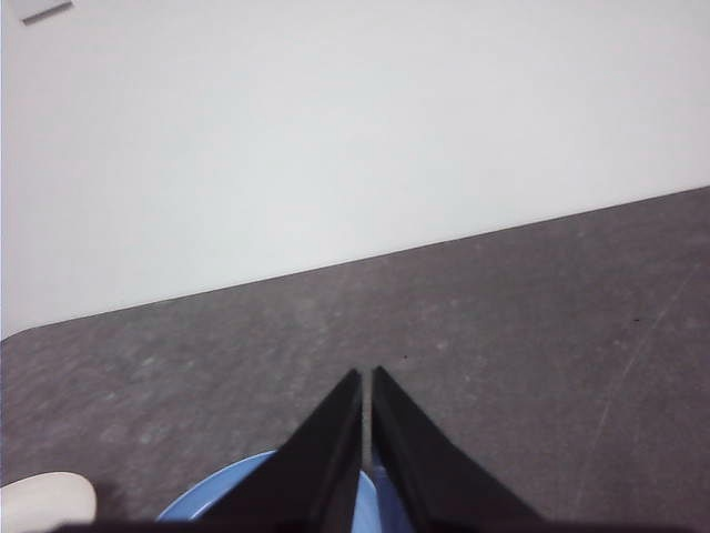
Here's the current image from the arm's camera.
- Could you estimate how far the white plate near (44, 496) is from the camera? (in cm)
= 44.1
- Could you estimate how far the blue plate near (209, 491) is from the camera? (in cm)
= 41.0
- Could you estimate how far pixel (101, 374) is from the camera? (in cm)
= 70.2
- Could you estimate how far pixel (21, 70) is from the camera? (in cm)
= 74.7
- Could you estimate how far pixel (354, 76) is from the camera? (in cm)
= 70.4
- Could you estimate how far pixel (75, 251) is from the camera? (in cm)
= 87.7
